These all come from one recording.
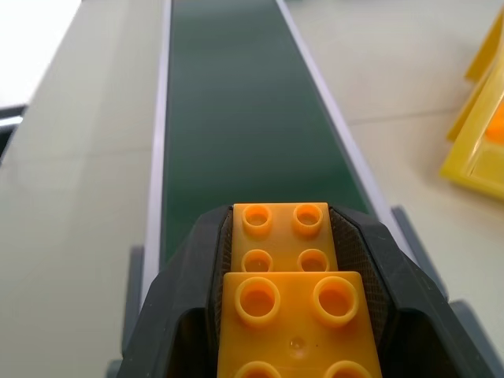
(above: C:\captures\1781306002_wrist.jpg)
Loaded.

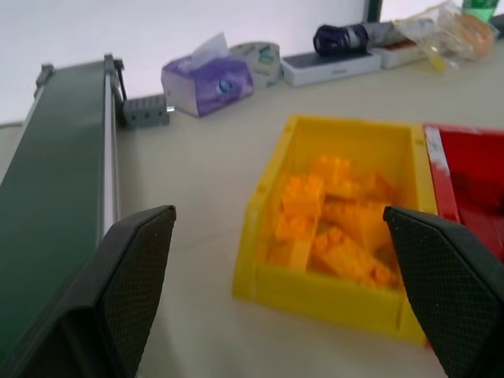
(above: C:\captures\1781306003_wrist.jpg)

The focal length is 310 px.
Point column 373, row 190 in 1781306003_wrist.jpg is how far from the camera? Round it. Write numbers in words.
Twenty-seven centimetres

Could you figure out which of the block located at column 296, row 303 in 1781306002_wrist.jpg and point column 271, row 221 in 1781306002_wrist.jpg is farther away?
Point column 271, row 221 in 1781306002_wrist.jpg

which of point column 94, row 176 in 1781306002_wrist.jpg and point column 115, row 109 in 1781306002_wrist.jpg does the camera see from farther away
Point column 115, row 109 in 1781306002_wrist.jpg

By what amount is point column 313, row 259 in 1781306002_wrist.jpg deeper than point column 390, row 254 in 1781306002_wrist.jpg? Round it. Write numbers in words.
Two centimetres

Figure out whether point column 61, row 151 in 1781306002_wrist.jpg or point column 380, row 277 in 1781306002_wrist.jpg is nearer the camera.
Point column 380, row 277 in 1781306002_wrist.jpg

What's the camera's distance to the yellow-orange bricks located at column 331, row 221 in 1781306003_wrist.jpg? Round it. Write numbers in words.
Twenty-six centimetres

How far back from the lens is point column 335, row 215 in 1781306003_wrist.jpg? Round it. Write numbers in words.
Twenty-six centimetres

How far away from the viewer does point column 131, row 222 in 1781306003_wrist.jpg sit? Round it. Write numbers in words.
Eight centimetres

